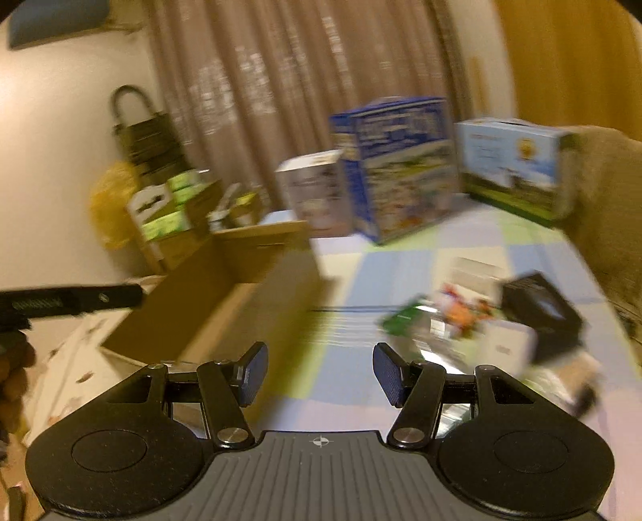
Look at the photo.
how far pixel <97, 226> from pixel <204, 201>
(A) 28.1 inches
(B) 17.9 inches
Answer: A
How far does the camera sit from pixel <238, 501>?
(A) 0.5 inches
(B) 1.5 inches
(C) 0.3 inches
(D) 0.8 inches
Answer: B
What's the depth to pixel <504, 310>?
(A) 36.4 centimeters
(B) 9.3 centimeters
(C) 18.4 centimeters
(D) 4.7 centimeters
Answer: A
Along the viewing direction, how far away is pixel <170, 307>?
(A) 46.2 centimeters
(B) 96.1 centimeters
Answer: A
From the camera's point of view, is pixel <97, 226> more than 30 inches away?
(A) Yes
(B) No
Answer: A
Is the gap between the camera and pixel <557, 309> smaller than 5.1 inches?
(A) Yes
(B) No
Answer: B
